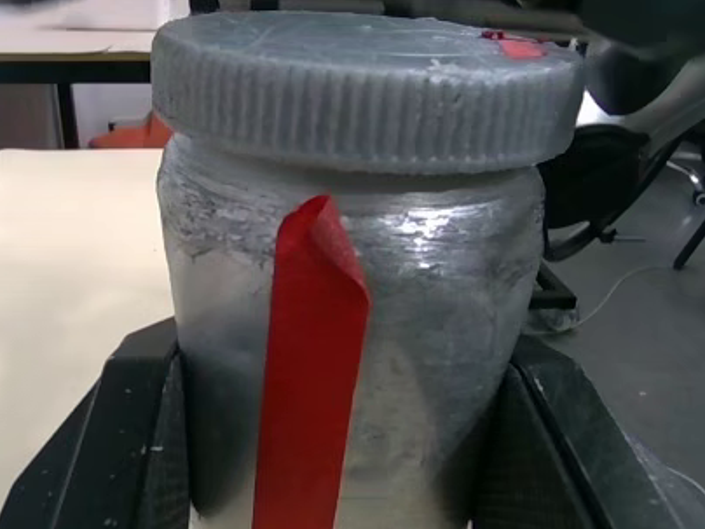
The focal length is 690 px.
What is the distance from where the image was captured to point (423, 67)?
63mm

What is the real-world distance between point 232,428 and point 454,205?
3.5 cm

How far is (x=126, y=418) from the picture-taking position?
0.067 m

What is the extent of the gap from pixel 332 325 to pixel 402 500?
2.5 cm

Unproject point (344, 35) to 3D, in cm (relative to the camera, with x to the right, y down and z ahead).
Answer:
(-0.1, -2.4, 7.4)

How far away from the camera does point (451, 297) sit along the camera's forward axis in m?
0.069

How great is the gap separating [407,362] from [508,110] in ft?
0.085

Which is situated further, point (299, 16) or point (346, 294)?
point (299, 16)

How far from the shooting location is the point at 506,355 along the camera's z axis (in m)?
0.079

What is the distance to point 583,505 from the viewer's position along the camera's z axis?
0.063 metres

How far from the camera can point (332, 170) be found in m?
0.065

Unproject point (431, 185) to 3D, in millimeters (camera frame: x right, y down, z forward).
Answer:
(7, -8, 67)

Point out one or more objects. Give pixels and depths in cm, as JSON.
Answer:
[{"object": "jar", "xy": [348, 397], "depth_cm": 7.0}]

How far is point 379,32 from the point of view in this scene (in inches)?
3.09

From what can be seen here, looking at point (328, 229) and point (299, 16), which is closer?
point (328, 229)

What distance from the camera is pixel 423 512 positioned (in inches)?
3.14

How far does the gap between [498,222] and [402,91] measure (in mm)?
18
